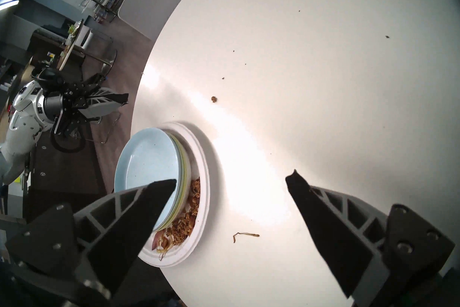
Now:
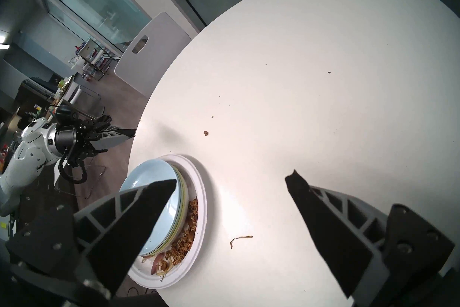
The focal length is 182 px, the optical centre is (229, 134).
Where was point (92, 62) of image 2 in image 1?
[103, 3]
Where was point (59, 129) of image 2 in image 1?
[47, 96]
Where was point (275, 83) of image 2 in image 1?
[310, 38]
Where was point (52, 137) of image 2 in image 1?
[40, 105]
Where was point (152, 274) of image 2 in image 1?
[152, 249]
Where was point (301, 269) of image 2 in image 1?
[308, 282]
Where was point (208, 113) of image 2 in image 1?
[218, 71]
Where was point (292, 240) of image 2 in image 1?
[303, 251]
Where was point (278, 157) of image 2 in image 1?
[303, 146]
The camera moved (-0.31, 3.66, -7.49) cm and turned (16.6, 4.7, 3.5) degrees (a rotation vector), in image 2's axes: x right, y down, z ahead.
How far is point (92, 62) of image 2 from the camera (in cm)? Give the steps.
In image 1: (103, 3)
Lens distortion: too large to triangulate
Estimated depth ≈ 373.0 cm
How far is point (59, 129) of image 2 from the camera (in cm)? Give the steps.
In image 1: (47, 96)
Lens distortion: too large to triangulate
Estimated depth ≈ 31.9 cm
